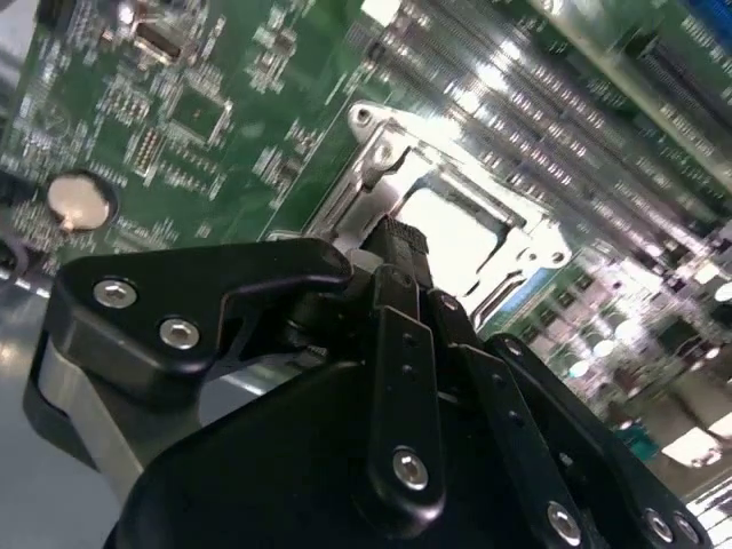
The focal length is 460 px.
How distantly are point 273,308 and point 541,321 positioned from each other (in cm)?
13.3

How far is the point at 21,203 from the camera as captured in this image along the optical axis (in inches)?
6.24

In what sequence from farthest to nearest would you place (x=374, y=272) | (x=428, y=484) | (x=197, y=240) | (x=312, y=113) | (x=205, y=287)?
(x=197, y=240)
(x=312, y=113)
(x=374, y=272)
(x=205, y=287)
(x=428, y=484)

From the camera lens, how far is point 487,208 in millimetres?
166

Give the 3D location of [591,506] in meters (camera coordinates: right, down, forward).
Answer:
(0.046, 0.047, 0.090)

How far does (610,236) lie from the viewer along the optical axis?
0.177 meters

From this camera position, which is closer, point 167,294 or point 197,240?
point 167,294

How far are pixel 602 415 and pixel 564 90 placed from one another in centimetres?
16.4

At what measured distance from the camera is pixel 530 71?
145mm

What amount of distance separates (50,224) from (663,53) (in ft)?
0.719

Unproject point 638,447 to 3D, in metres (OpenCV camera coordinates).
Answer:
(0.138, 0.089, 0.226)

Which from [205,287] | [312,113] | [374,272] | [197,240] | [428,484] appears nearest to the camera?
[428,484]

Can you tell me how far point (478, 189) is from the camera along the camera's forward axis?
0.537 ft

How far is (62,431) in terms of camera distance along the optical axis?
7.9 centimetres

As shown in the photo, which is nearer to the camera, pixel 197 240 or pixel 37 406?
pixel 37 406

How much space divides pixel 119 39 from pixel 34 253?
0.090 m

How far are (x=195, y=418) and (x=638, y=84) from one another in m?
0.166

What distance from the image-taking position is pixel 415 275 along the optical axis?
0.138 meters

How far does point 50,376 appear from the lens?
7.4 cm

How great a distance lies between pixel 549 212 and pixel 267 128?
10.8 centimetres

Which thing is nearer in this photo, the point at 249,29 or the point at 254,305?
the point at 254,305

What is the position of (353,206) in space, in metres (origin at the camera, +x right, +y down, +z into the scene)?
(-0.004, -0.023, 0.162)

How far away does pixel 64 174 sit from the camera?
0.507ft
